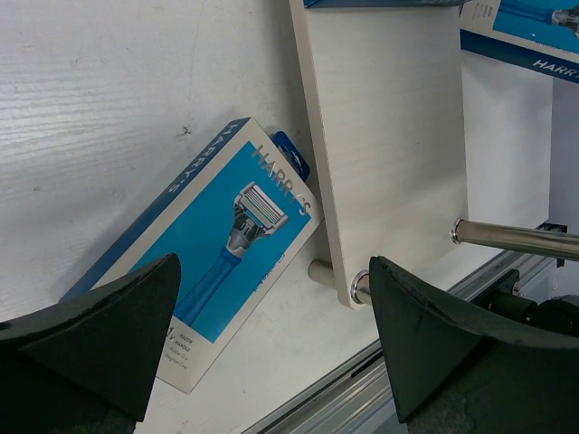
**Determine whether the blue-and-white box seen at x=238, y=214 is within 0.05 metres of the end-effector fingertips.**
no

